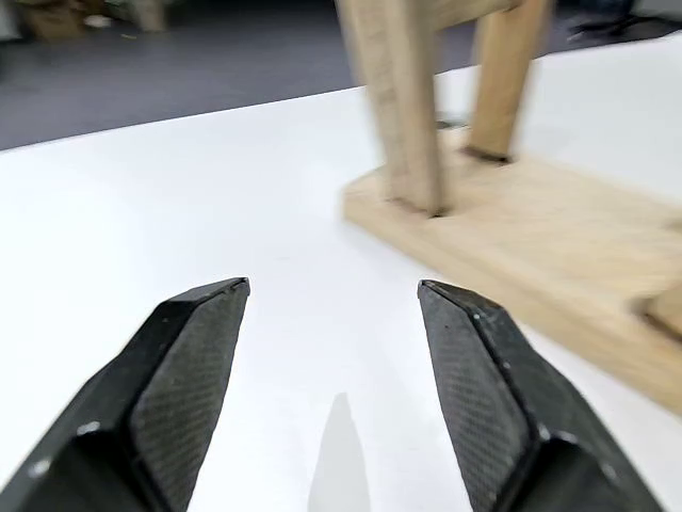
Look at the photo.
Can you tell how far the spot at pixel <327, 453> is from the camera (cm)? 13.9
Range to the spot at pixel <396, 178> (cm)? 20.4
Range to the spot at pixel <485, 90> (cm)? 22.8
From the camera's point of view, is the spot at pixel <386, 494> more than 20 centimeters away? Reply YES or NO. NO.
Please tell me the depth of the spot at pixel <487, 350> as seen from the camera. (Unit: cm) 6.1
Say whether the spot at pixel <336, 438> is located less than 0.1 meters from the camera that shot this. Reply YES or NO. NO.
